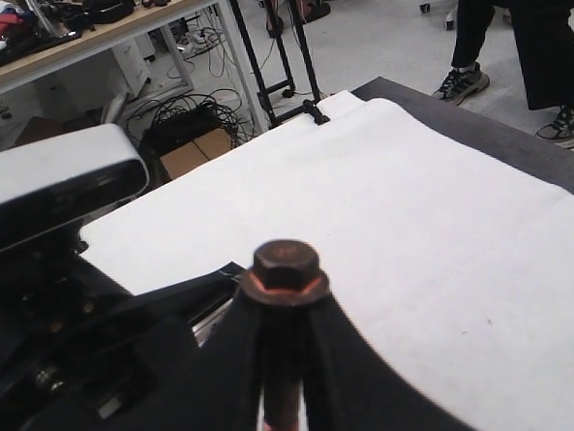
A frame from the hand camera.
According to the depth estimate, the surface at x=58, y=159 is 160 millimeters from the camera.
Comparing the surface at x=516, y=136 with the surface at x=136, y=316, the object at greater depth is the surface at x=516, y=136.
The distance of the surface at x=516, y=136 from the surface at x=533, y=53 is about 1182 millimeters.
